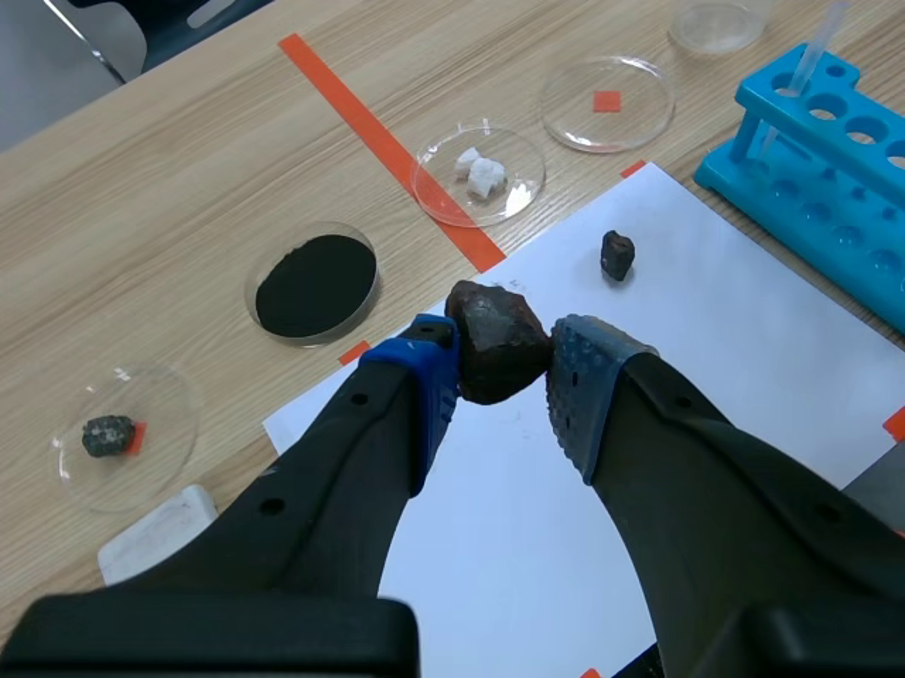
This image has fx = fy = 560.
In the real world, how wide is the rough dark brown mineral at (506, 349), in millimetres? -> It's about 22mm across.
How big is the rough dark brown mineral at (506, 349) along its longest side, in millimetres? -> I'd put the rough dark brown mineral at (506, 349) at 32mm.
